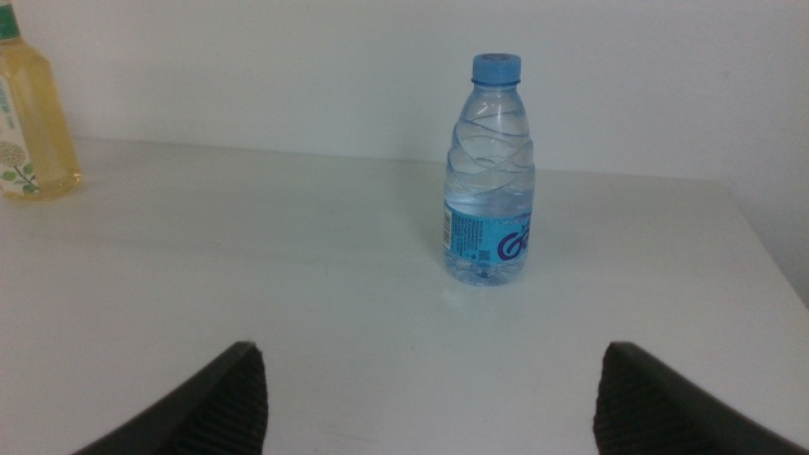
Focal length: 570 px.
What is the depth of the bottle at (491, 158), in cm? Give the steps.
Physical span ≈ 16.6 cm
Opposite edges: (480, 285), (501, 55)
Apparent span = √((501 − 480)² + (285 − 55)²) = 231 px
Distance = focal length × physical span / apparent span = 570 × 16.6 / 231 = 41.0 cm
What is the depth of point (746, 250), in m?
0.48
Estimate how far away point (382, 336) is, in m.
0.38
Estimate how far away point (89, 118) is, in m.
0.71
